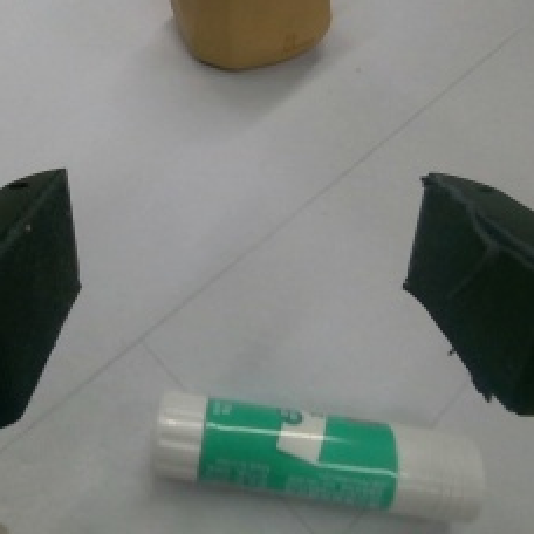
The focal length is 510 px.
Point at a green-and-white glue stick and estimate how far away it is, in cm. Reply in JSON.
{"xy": [406, 469], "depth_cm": 15.0}
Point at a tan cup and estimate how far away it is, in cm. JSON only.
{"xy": [254, 15], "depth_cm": 23.3}
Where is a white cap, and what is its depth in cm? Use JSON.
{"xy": [181, 408], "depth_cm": 15.5}
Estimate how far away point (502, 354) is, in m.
0.084
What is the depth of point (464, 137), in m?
0.245
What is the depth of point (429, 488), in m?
0.149
